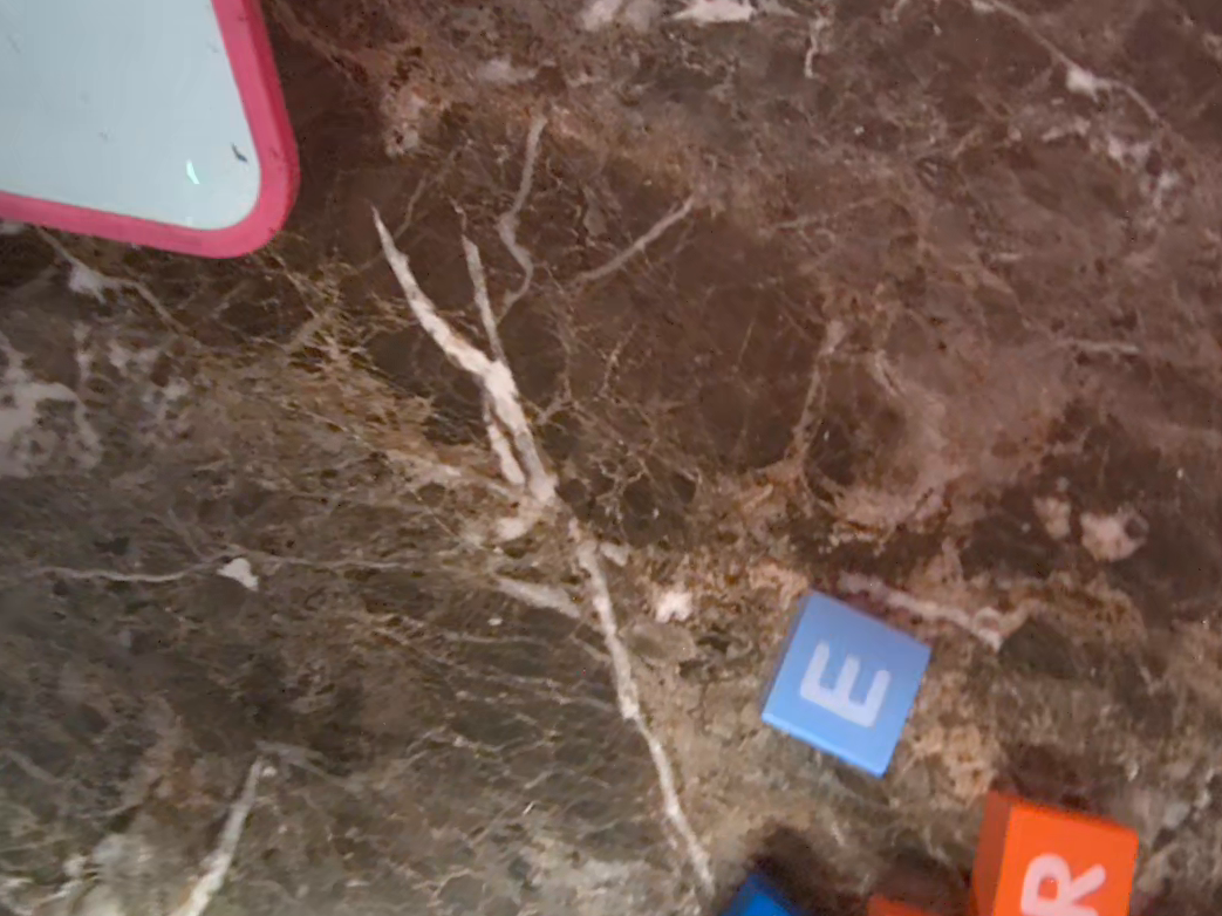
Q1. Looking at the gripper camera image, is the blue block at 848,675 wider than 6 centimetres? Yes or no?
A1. no

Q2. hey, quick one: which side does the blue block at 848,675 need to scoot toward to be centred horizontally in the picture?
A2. left

